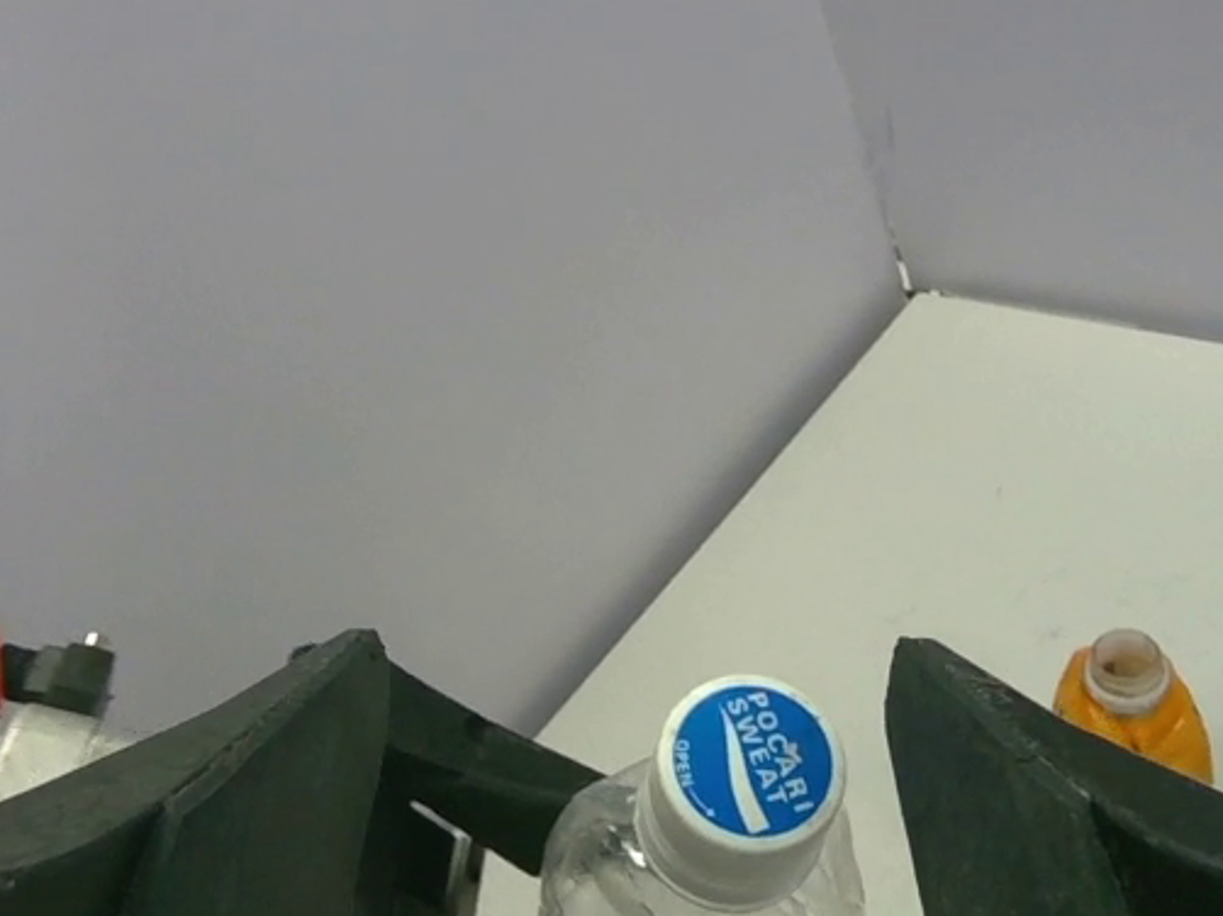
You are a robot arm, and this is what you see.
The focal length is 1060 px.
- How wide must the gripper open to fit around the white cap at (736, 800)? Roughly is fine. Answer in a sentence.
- Edge to edge, the white cap at (736, 800) spans 3 centimeters.
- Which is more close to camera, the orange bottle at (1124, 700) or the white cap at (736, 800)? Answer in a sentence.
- For the orange bottle at (1124, 700) versus the white cap at (736, 800), closer to the camera is the white cap.
